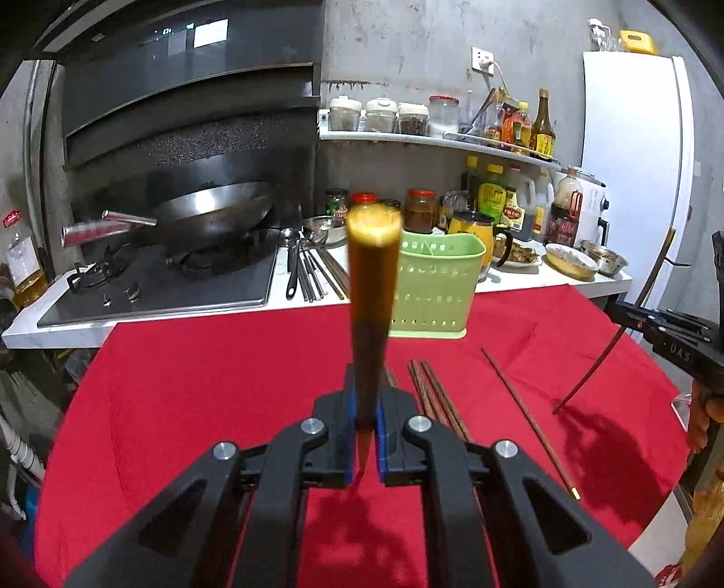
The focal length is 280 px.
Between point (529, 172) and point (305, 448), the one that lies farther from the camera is point (529, 172).
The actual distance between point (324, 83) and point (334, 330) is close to 68.3 centimetres.
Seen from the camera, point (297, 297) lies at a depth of 48.3 centimetres.
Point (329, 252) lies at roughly 67.0 centimetres from the camera.
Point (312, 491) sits 20.4 centimetres from the camera.
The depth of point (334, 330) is 39.9 centimetres.
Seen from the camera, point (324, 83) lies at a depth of 59.1 centimetres.
